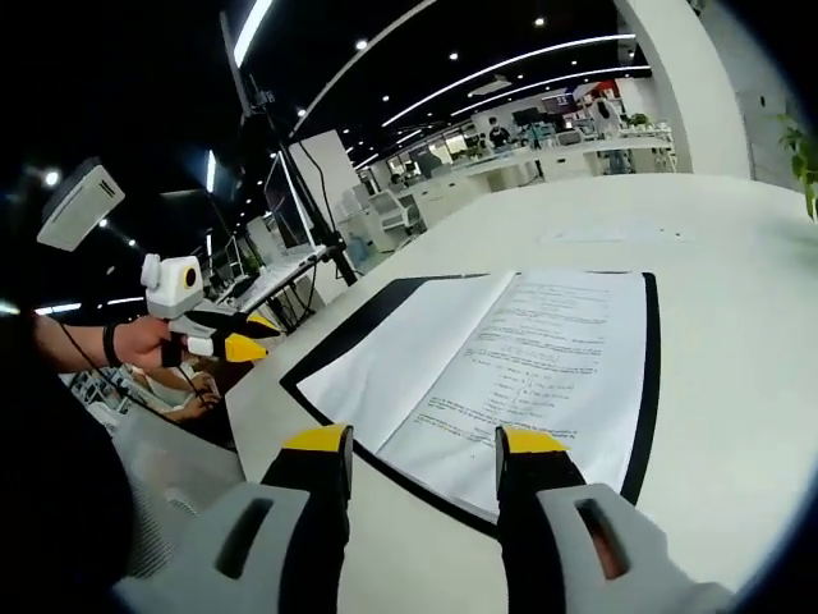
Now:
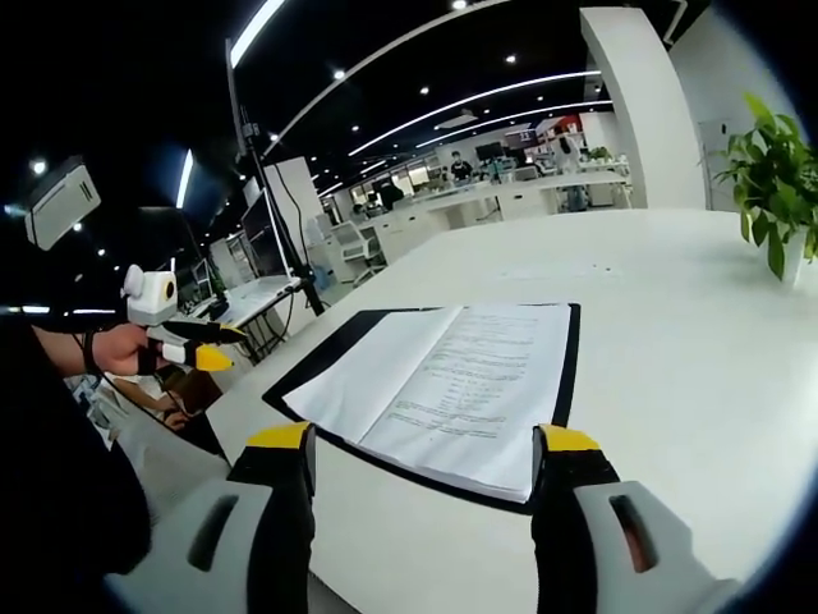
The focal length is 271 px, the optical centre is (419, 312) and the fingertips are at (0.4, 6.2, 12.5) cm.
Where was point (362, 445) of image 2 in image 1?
[382, 456]
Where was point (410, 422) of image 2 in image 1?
[447, 429]
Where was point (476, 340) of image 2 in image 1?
[534, 316]
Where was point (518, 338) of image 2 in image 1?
[587, 314]
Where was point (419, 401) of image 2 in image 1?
[460, 399]
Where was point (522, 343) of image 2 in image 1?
[593, 322]
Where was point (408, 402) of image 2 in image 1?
[444, 400]
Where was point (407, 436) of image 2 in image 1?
[440, 450]
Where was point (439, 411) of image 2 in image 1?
[485, 415]
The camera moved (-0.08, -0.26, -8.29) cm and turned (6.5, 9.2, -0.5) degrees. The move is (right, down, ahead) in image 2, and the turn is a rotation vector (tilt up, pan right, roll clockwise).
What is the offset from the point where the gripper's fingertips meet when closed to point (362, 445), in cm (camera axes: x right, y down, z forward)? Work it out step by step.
Match in image 1: (382, 456)
Lens distortion: large, but it has little effect on this depth
Without the rotation = (382, 456) rotated by (-6.5, -9.2, 0.5) degrees = (330, 504)
Disparity in y = 504 - 445 = 59 px
Pixels from centre = 504 - 312 = 192 px
Depth = (focal length * move down - pixels from centre * move ahead) / disparity = (271 * (-0.26) - 192 * (-8.29)) / 59 = (-70.46 - (-1591.68)) / 59 = 1521.22 / 59 = 25.8 cm
Right of the camera: about -6.1 cm
Down from the camera: about 14.1 cm
From the fingertips = (right, down, depth) - fingertips = (-6.1, 14.1, 25.8) - (0.4, 6.2, 12.5) = (-6.5, 7.9, 13.3) cm
Would the fingertips close on that exact spot? no
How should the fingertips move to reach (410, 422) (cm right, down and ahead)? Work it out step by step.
Match in image 1: (447, 429)
Lens distortion: small
Without the rotation = (447, 429) rotated by (-6.5, -9.2, 0.5) degrees = (402, 467)
Disparity in y = 467 - 422 = 45 px
Pixels from centre = 467 - 312 = 155 px
Depth = (focal length * move down - pixels from centre * move ahead) / disparity = (271 * (-0.26) - 155 * (-8.29)) / 45 = (-70.46 - (-1284.95)) / 45 = 1214.49 / 45 = 27.0 cm
Right of the camera: about -0.9 cm
Down from the camera: about 11.6 cm
From the fingertips = (right, down, depth) - fingertips = (-0.9, 11.6, 27.0) - (0.4, 6.2, 12.5) = (-1.3, 5.4, 14.5) cm
Would the fingertips close on that exact spot? no
